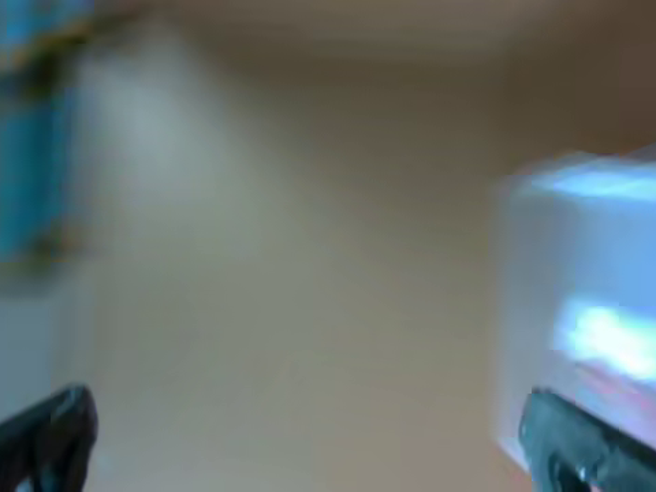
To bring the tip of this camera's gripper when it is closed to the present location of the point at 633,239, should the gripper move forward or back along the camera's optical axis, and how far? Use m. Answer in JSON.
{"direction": "forward", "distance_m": 0.430}

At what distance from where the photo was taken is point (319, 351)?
2.486 feet

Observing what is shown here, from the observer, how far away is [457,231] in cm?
77.3

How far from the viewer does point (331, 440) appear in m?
0.748

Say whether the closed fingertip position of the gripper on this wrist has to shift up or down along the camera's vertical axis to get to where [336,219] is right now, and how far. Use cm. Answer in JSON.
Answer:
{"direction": "up", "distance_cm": 8.1}

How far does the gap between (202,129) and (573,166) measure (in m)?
0.622

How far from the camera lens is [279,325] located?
2.492ft

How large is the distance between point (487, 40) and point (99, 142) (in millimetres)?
713

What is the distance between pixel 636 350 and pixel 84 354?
0.805 m

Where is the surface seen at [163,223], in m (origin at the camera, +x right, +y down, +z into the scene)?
(-0.290, -0.040, 0.766)

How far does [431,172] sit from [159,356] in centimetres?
56.7

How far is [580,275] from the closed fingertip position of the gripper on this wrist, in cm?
52.8

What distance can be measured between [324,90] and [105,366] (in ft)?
2.014

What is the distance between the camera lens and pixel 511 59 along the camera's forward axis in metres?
0.793

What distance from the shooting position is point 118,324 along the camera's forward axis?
0.750m

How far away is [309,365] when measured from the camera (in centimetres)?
75.6

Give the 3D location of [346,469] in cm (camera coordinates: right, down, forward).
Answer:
(3.0, 37.6, 74.5)

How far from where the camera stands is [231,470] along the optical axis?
0.740 meters

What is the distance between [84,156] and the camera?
2.519 feet

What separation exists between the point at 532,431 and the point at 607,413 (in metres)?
0.536

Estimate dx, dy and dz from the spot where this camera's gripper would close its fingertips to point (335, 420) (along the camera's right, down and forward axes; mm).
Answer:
(16, 260, 656)

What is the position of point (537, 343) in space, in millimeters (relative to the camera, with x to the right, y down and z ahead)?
(355, 166, 765)
